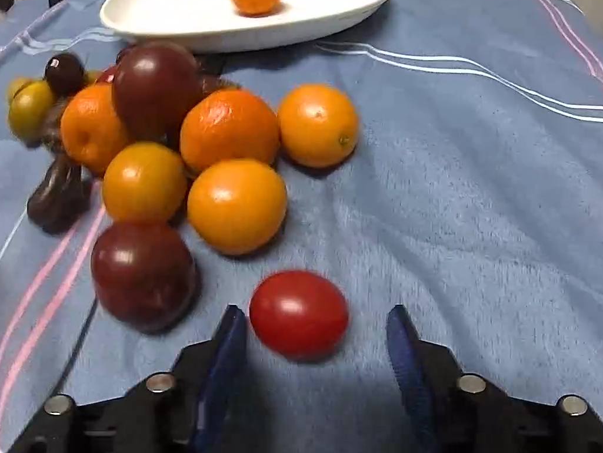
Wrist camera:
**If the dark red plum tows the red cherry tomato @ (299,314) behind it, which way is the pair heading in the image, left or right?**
left

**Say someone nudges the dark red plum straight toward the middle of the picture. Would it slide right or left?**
right

